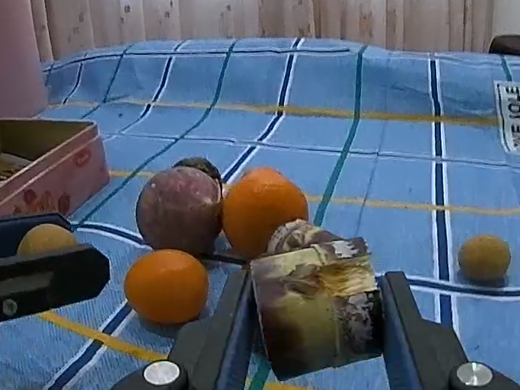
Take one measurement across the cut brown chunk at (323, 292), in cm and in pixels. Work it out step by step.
Actual size ≈ 2.8 cm
Edge pixels: (257, 307), (375, 281)
Apparent size = √((375 - 257)² + (307 - 281)²) = 121 px
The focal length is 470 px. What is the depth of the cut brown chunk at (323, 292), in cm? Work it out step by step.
Depth = focal length · actual size / apparent size = 470 · 2.8 / 121 = 10.9 cm
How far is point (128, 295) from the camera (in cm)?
19.9
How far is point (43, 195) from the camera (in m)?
0.268
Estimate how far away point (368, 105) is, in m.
0.451
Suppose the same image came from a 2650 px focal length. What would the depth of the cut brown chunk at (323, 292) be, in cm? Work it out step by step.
Depth = focal length · actual size / apparent size = 2650 · 2.8 / 121 = 61.3 cm
